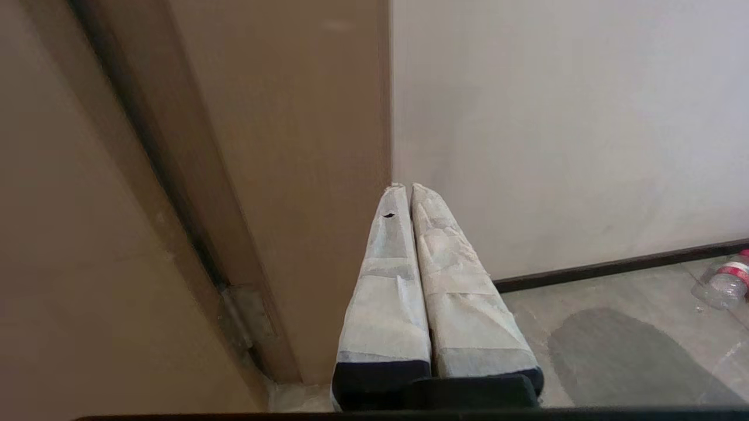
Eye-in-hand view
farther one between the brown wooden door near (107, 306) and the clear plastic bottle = clear plastic bottle
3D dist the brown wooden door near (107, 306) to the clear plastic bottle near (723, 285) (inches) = 49.8
